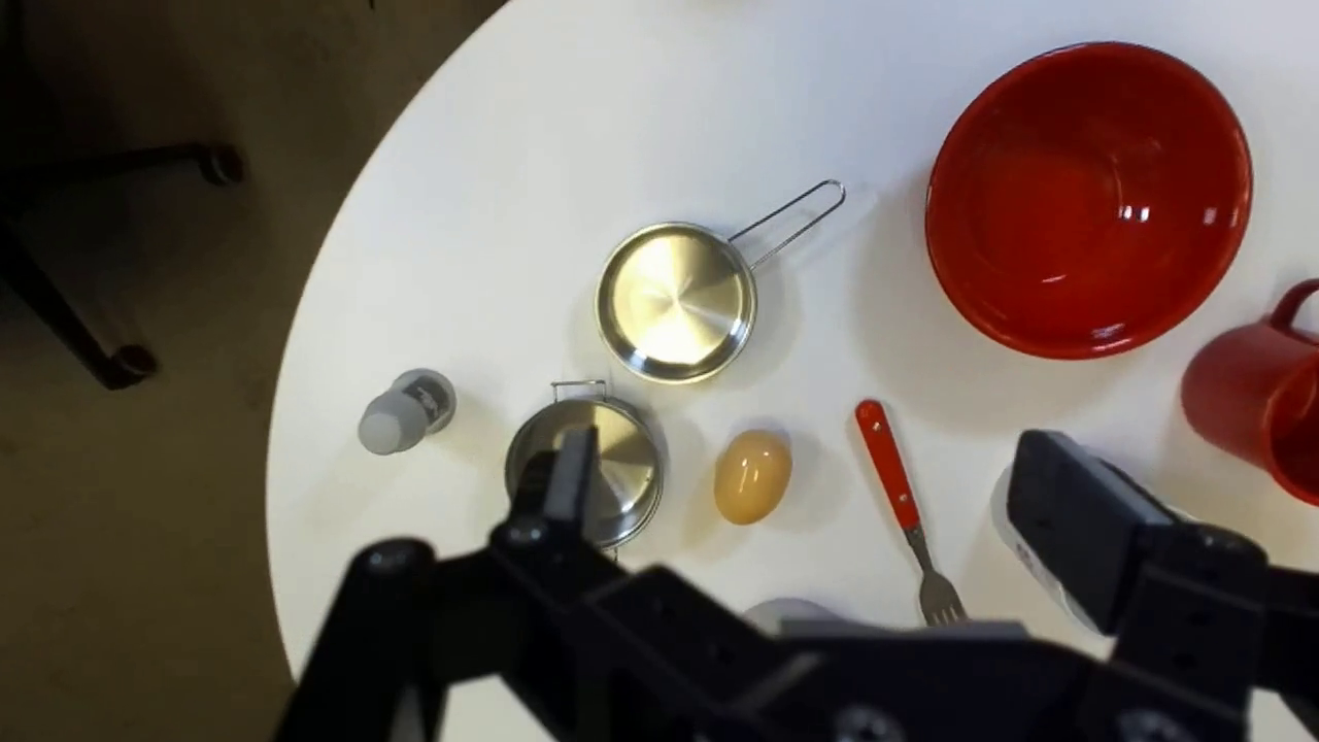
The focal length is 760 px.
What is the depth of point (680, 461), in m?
0.52
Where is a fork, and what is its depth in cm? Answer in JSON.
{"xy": [890, 474], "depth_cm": 49.2}
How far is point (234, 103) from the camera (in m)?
1.32
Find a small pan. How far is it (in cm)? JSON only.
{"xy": [675, 303], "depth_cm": 49.1}
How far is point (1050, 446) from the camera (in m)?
0.15
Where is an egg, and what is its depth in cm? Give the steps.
Position in the image: (753, 477)
Edges: (752, 430), (752, 523)
Size in the image = 523 - 430 = 93 px
True size ≈ 6.2 cm
Distance from the camera = focal length · true size / size in the image = 760 · 6.2 / 93 = 50.7 cm
